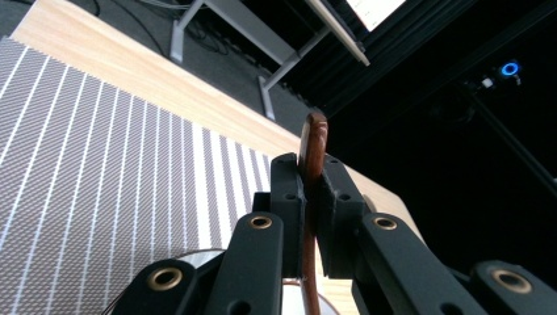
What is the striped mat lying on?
The striped mat is lying on a light wooden tabletop.
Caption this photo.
A black gripper holds a slim brown object over a table with a striped mat.
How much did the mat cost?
Can't tell from the photo.
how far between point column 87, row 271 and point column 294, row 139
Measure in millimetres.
354
